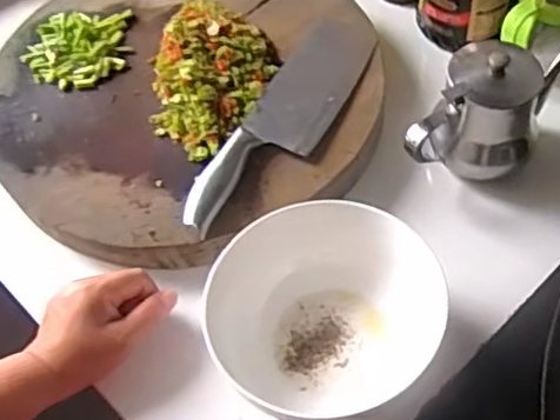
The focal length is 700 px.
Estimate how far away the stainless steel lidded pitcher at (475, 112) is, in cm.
63.2
